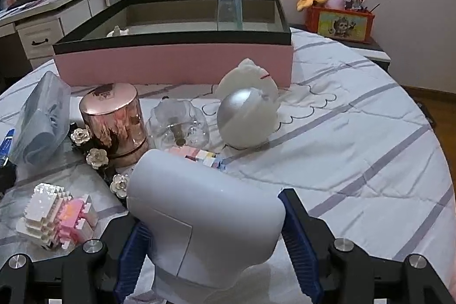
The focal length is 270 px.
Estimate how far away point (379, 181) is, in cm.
16.0
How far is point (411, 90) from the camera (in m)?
1.418
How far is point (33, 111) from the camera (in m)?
0.180
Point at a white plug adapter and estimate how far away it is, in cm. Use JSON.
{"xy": [203, 221], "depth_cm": 8.0}
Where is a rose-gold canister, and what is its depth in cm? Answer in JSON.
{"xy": [114, 121], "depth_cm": 17.4}
